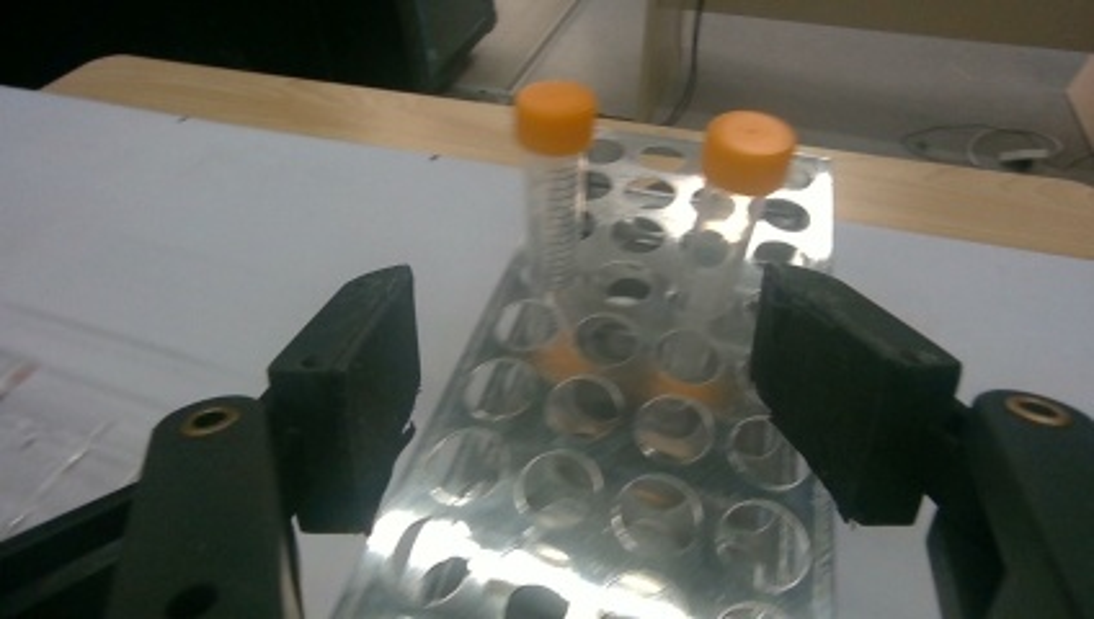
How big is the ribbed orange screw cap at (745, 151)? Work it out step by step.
Real span ~ 1.9 cm
Opposite edges: (704, 141), (787, 162)
Span in the image = sqrt((787 - 704)**2 + (162 - 141)**2) = 86 px
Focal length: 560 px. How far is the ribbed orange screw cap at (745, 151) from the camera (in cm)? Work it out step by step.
Depth = focal length * real span / span in the image = 560 * 1.9 / 86 = 12.4 cm
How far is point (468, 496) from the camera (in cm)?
13.4
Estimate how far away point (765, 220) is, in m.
0.193
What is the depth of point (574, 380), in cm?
15.3
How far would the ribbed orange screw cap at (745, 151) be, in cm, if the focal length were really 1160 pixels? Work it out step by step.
Depth = focal length * real span / span in the image = 1160 * 1.9 / 86 = 25.6 cm
